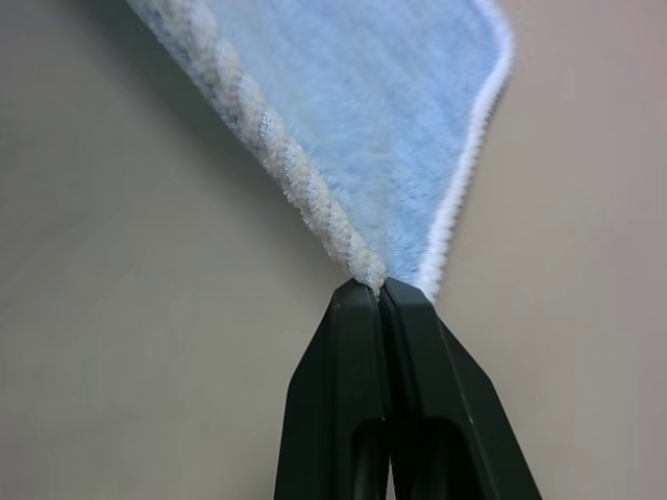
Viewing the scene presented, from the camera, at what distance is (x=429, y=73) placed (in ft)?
0.588

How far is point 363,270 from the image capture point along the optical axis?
0.091m

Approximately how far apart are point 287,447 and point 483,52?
0.210 m

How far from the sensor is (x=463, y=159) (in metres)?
0.170

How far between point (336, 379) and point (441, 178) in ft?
0.377

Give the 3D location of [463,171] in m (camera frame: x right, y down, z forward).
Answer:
(0.055, -0.033, 0.168)

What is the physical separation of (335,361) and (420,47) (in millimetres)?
164

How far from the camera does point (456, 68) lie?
0.624 ft

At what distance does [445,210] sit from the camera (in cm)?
14.9

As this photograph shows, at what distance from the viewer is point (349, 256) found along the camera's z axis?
4.07 inches

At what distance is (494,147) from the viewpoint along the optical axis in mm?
200

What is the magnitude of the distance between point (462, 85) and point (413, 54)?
0.029 metres

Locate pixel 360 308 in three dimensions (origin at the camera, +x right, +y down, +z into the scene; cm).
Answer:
(0.6, 1.1, 7.6)

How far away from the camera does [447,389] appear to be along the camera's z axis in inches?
2.39

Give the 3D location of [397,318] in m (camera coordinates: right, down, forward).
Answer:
(0.012, 0.012, 0.073)

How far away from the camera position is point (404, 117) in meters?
0.165
